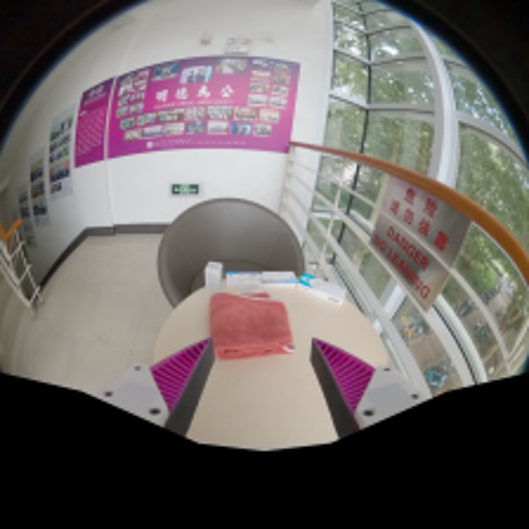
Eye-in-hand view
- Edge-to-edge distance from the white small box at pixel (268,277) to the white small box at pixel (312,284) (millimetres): 14
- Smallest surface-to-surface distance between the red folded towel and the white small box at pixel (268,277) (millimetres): 85
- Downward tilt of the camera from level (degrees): 35
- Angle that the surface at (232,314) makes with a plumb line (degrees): 88
